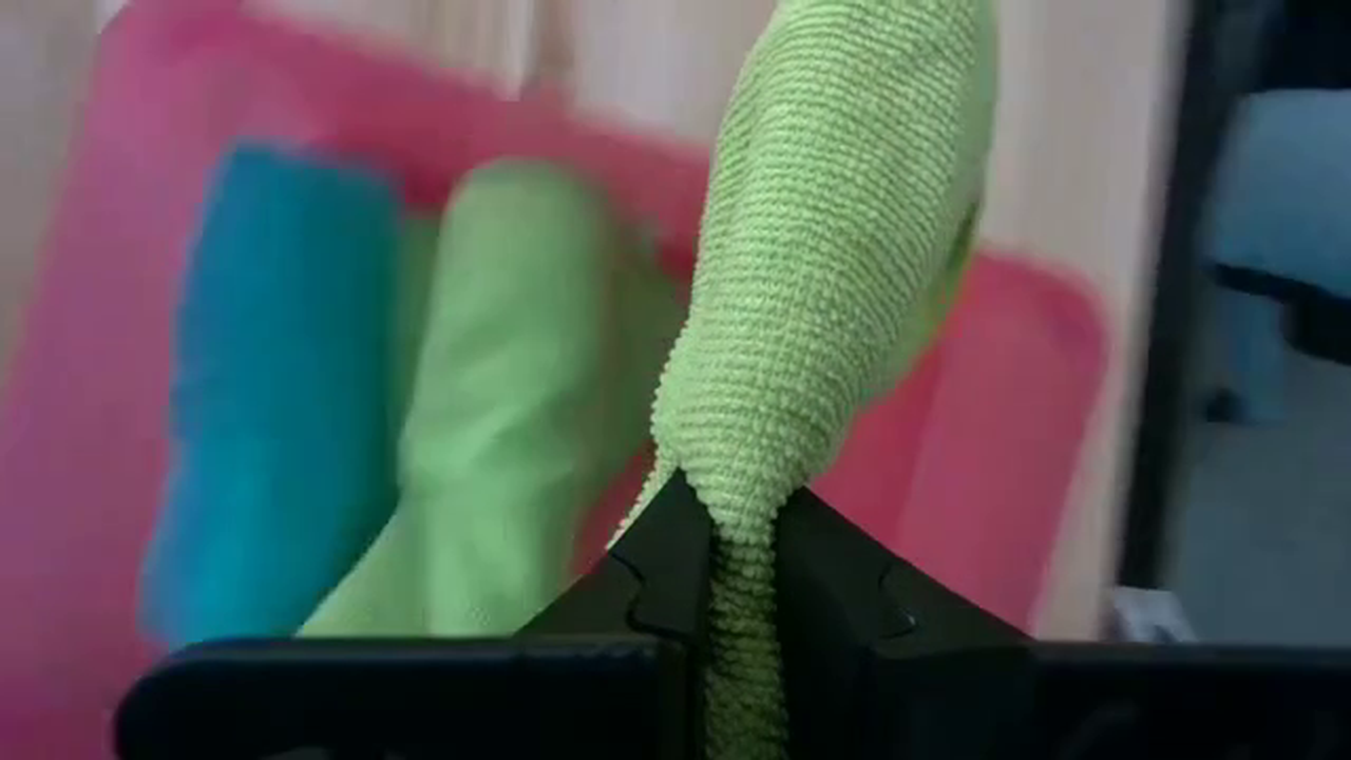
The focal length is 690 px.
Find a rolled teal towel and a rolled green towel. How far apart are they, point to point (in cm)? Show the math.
Rolled teal towel: at (277, 402), depth ≈ 18.8 cm
Rolled green towel: at (507, 402), depth ≈ 19.1 cm
Offset across the image ≈ 6.4 cm
Depth offset = 19.1 - 18.8 = 0.3 cm
Straight-line distance = sqrt(offset across the image^2 + depth offset^2) = sqrt(6.4^2 + 0.3^2) = 6.4 cm
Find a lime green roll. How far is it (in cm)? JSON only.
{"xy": [737, 476], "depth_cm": 8.7}
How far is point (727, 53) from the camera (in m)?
0.24
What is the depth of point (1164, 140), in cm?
25.6
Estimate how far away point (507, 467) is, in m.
0.19
